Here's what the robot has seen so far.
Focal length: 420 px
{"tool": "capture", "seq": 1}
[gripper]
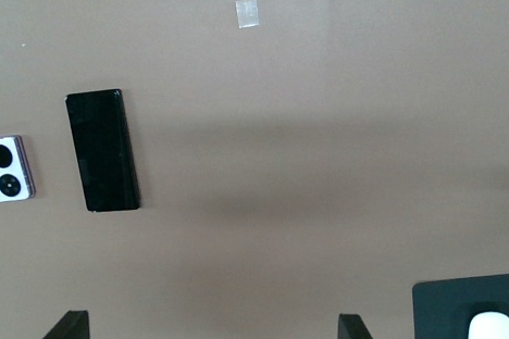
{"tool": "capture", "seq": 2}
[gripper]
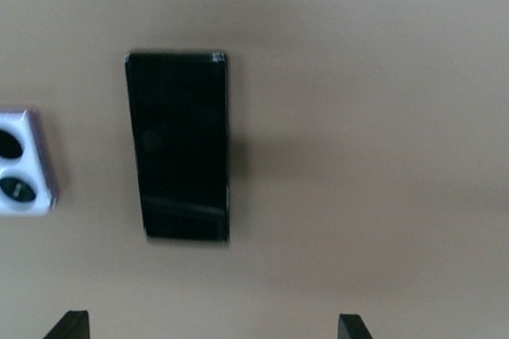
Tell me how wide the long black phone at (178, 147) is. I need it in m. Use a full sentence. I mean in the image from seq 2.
In reality, the long black phone at (178, 147) is 0.071 m wide.
